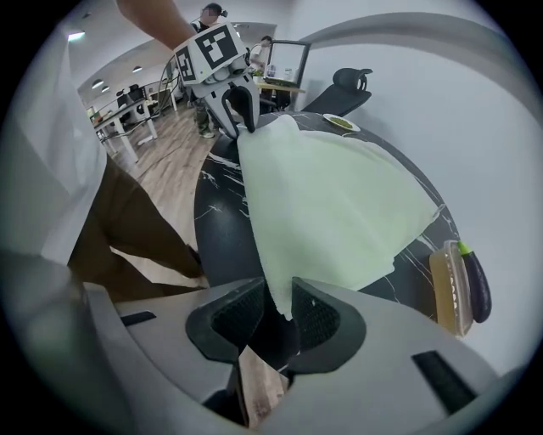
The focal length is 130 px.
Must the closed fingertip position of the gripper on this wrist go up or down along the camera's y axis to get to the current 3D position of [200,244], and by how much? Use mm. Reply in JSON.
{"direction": "up", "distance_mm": 24}

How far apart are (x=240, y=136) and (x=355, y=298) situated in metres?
0.288

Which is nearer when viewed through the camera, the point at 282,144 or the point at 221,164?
the point at 221,164

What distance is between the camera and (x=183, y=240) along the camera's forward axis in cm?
79.0

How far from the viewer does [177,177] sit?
1.093 metres

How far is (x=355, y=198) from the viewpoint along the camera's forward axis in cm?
16.1

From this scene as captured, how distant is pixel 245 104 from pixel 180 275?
36.78 inches

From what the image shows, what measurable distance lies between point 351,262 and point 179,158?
186.9cm

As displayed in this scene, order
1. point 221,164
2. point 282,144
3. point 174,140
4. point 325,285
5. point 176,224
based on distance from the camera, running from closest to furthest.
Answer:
point 325,285 → point 221,164 → point 282,144 → point 176,224 → point 174,140

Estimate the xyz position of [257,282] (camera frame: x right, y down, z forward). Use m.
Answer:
(-0.016, 0.054, 0.097)

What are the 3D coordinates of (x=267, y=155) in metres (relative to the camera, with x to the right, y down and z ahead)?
(-0.014, -0.097, 0.194)

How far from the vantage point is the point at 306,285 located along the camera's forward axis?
89 millimetres

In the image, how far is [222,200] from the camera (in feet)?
0.494

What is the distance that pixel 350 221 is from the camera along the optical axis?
145 mm

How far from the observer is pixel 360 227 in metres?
0.143

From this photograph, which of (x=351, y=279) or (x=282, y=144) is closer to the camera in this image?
(x=351, y=279)

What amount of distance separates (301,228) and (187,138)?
7.610ft

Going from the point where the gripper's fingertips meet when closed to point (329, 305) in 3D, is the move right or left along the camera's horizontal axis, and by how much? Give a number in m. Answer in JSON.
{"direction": "right", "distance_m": 0.036}

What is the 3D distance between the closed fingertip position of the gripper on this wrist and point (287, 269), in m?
0.021

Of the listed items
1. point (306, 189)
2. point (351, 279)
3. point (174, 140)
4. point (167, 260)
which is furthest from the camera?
point (174, 140)

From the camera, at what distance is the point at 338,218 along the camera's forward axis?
0.472 ft

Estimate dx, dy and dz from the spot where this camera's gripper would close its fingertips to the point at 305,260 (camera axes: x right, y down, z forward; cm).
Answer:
(3.5, -0.9, 1.6)

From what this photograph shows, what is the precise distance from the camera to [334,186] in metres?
0.166

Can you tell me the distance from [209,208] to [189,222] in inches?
36.87

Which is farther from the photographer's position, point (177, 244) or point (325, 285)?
point (177, 244)

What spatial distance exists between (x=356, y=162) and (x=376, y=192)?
3.00 inches

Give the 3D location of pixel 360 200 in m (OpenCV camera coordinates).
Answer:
(0.117, -0.021, 0.161)
